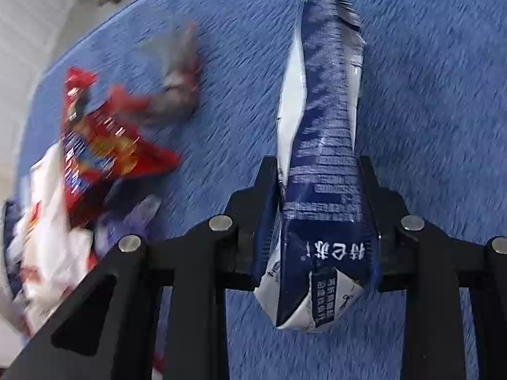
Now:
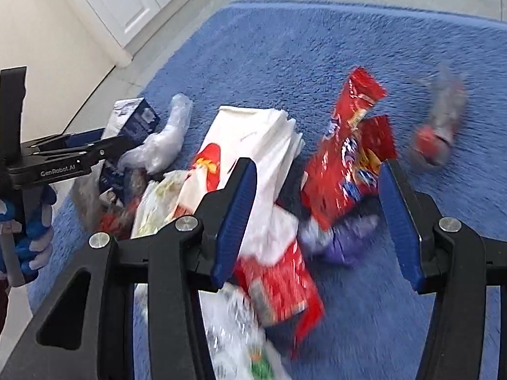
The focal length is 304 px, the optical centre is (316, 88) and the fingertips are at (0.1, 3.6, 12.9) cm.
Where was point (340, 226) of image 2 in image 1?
[116, 222]
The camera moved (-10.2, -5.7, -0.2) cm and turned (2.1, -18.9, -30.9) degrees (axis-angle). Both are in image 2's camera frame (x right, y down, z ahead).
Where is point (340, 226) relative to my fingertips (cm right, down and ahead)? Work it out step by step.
Same point in image 1: (116, 222)
Lens distortion: too large to triangulate
Depth by eye ≈ 16.2 cm
Right of the camera ≈ 1.4 cm
Down from the camera ≈ 8.0 cm
From the fingertips = (right, down, depth) - fingertips = (1.4, 8.0, 16.2) - (0.1, 3.6, 12.9) = (1.3, 4.4, 3.3) cm
Is that point where the fingertips would close? no
